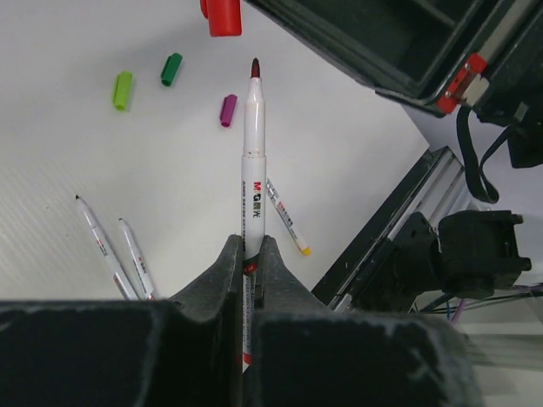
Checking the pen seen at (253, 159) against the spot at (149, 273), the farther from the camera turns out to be the spot at (149, 273).
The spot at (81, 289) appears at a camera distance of 27 cm.
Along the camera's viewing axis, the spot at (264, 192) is 14 cm out.
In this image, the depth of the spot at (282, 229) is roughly 39 cm.
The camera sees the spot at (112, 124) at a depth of 33 cm.
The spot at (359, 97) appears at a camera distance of 54 cm.
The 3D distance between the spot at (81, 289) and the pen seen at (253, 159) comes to 22 cm.
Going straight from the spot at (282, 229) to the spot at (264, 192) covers 25 cm.
